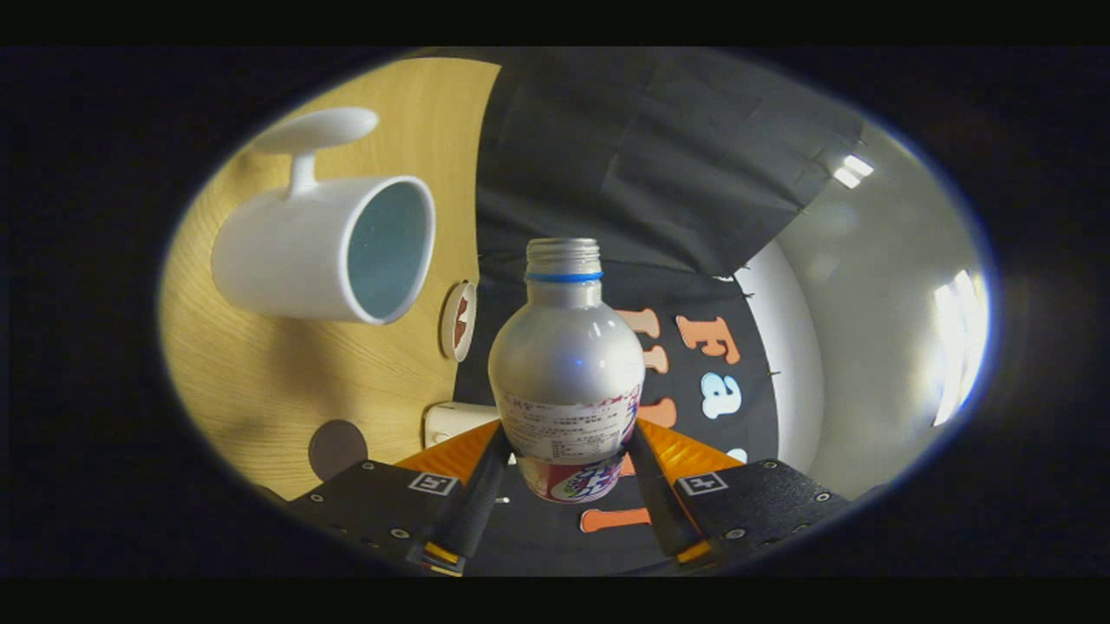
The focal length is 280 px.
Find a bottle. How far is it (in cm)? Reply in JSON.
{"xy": [564, 354], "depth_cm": 9.3}
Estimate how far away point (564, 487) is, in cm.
11.7
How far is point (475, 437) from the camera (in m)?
0.12
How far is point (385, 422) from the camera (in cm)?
26.5
